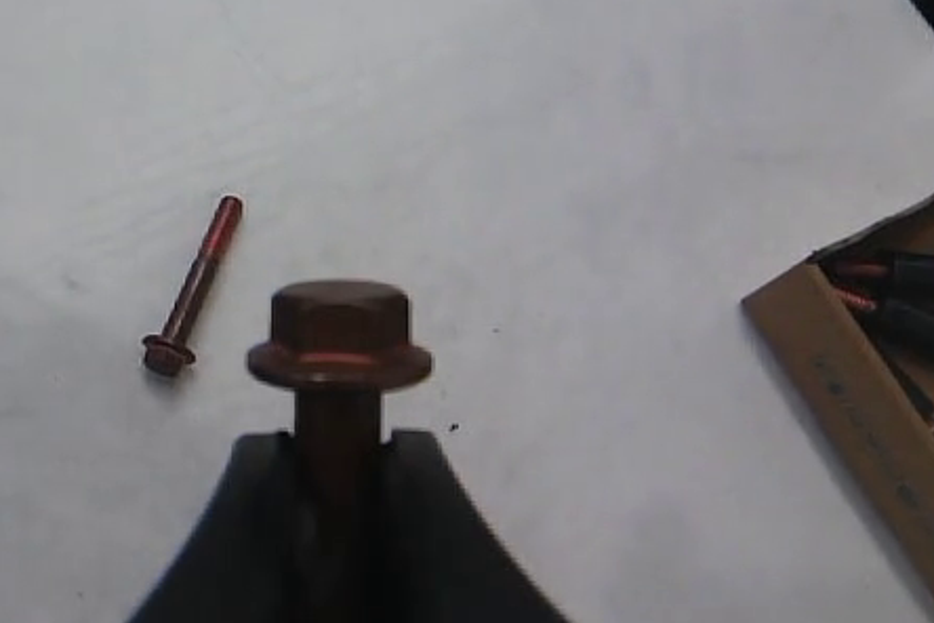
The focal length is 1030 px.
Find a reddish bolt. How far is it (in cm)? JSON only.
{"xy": [339, 342], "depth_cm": 9.9}
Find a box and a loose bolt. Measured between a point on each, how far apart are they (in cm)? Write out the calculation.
Box: pixel (876, 386), depth ≈ 37.2 cm
Loose bolt: pixel (196, 283), depth ≈ 39.0 cm
Offset in the image plane ≈ 24.9 cm
Depth offset = 39.0 − 37.2 = 1.8 cm
Distance = √(offset in the image plane² + depth offset²) = √(24.9² + 1.8²) = 25.0 cm
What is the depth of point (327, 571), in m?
0.103
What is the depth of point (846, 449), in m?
0.398
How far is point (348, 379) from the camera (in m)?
0.097
